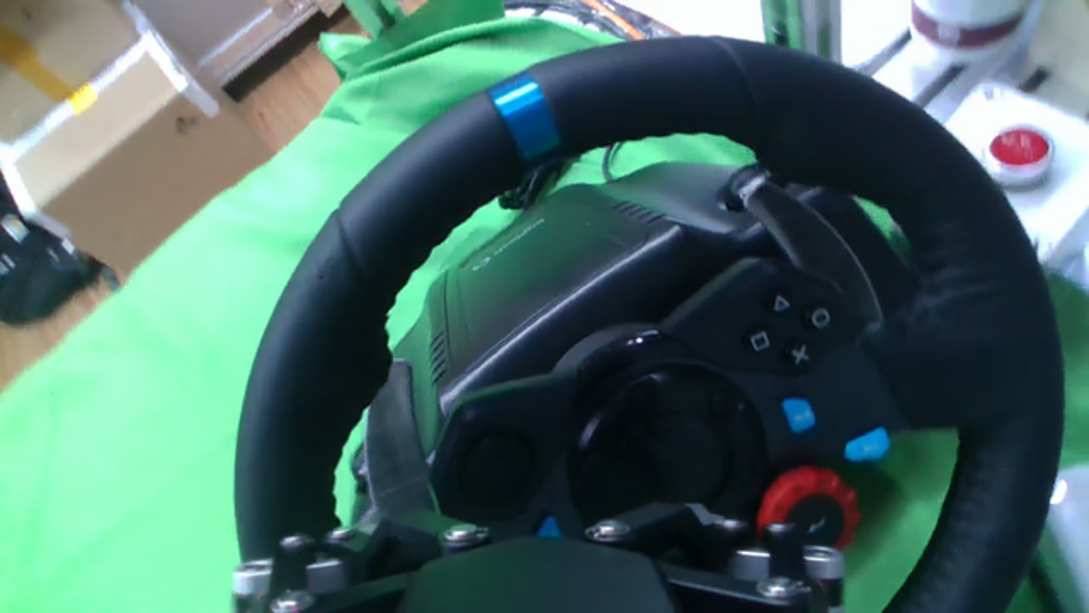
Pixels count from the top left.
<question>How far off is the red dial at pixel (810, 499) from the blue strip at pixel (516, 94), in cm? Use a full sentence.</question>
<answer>As the crow flies, the blue strip at pixel (516, 94) to the red dial at pixel (810, 499) is 17.0 cm.</answer>
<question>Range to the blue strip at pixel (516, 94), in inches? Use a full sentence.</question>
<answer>The blue strip at pixel (516, 94) appears at a camera distance of 8.3 in.</answer>
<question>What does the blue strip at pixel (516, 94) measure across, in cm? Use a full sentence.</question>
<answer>For the blue strip at pixel (516, 94), the width is 1.2 cm.</answer>
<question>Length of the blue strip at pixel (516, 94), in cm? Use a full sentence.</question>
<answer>Measured along its longest side, the blue strip at pixel (516, 94) is about 2.4 cm.</answer>
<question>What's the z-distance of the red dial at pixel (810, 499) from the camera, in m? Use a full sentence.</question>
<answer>Measured from the camera, the red dial at pixel (810, 499) is 0.268 m away.</answer>
